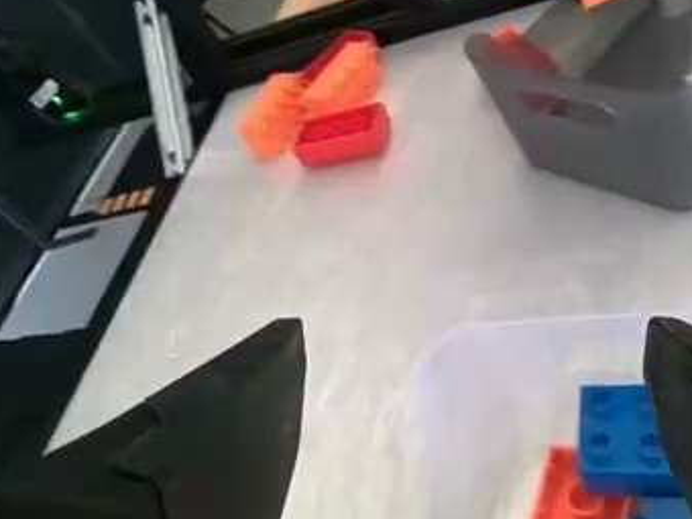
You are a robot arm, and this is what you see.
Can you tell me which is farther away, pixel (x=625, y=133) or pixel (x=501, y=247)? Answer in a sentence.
My answer is pixel (x=501, y=247).
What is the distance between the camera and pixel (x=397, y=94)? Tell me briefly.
About 497mm from the camera.
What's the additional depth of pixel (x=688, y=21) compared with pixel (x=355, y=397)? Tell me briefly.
Approximately 55mm.
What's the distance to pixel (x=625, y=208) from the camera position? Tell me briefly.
Somewhere near 328mm.
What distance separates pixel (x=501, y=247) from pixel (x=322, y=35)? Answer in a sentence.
My estimate is 316mm.
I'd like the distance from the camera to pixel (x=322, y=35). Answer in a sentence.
The depth is 581mm.
